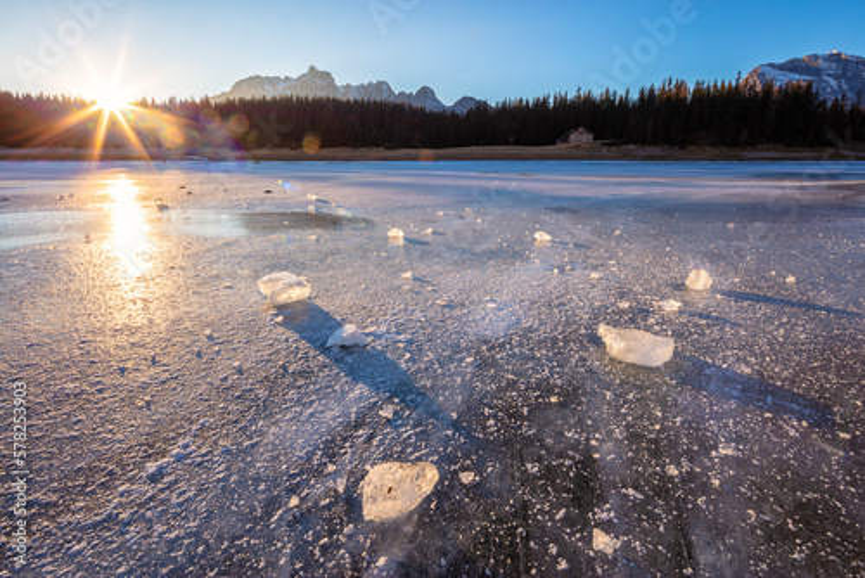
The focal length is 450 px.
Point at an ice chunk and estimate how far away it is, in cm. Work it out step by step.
Location: (637, 346)
Edge pixels: (599, 334), (672, 355)
Span in the image = √((672 - 599)² + (355 - 334)²) = 76 px
Real span ≈ 14.0 cm
Distance from the camera = focal length · real span / span in the image = 450 · 14.0 / 76 = 82.9 cm
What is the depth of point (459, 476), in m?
0.628
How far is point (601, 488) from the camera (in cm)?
61.3
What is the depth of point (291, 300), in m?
1.080
